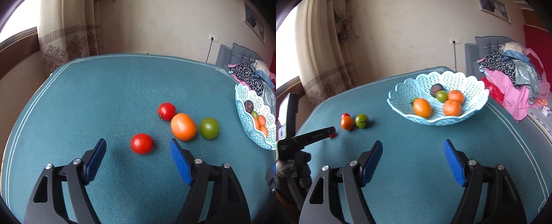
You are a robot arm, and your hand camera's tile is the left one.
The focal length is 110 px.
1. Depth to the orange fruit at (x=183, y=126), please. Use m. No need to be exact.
0.13m or so.
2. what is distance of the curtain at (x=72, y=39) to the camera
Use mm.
Around 449mm.
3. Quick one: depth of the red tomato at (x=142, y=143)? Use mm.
About 120mm from the camera.
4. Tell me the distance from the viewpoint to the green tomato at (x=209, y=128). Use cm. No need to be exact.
Around 13cm.
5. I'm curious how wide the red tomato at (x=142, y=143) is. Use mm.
28mm wide.
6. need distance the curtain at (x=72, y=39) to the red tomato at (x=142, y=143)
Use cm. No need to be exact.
approx 71cm
